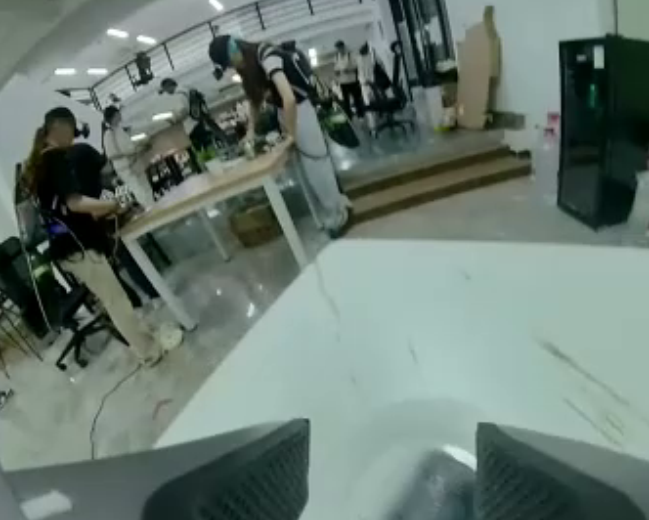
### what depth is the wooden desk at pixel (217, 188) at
~156.9 centimeters

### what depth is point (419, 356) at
~27.2 centimeters

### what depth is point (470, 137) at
~290.2 centimeters

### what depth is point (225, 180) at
~163.5 centimeters

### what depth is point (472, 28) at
~277.1 centimeters

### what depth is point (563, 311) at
~23.4 centimeters

